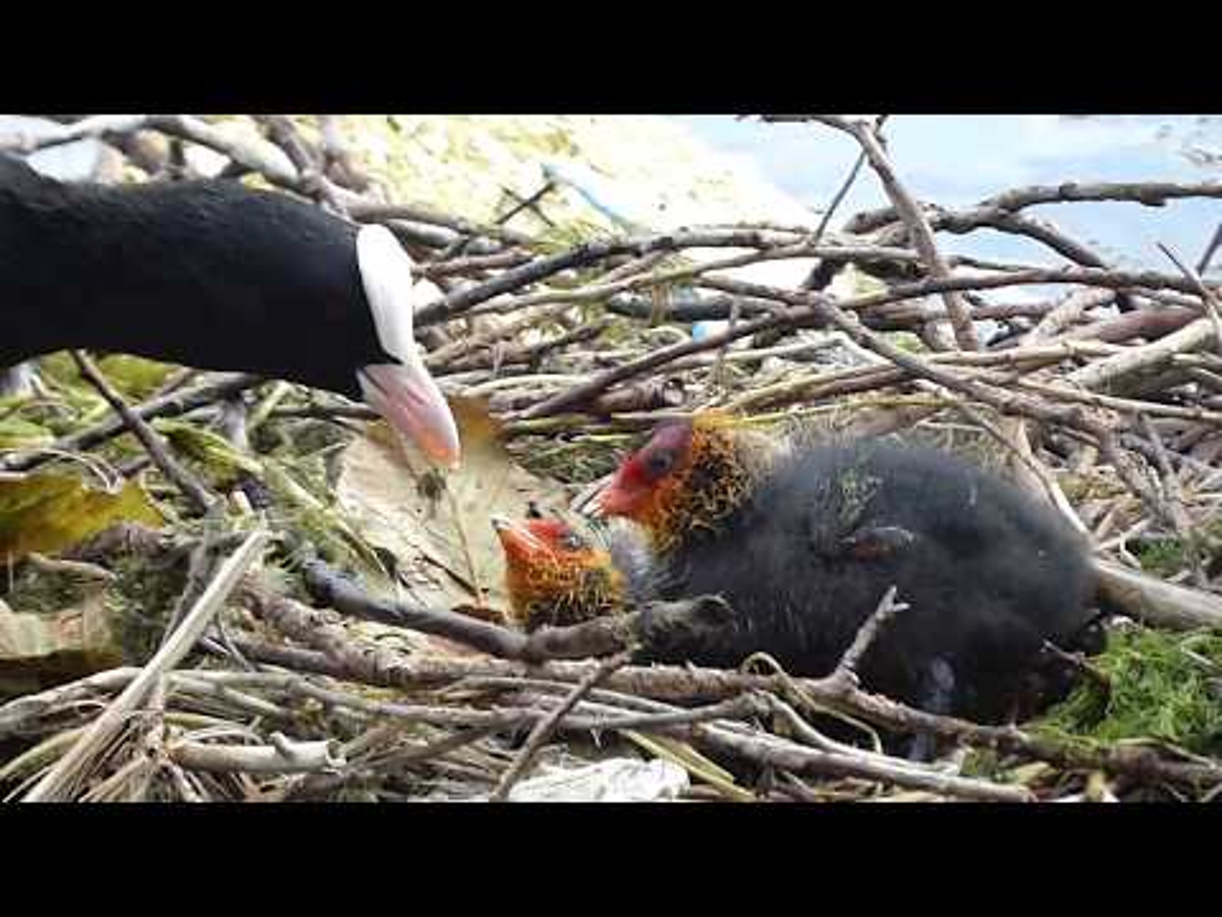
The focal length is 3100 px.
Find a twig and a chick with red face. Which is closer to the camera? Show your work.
Twig: pixel (148, 676), depth ≈ 56.3 cm
Chick with red face: pixel (854, 554), depth ≈ 62.6 cm
Compare the depths: 56.3 < 62.6
Closer: twig
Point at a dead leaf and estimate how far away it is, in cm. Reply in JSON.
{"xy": [441, 508], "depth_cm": 69.2}
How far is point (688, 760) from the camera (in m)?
0.565
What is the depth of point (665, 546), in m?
0.646
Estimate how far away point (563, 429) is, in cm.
73.1
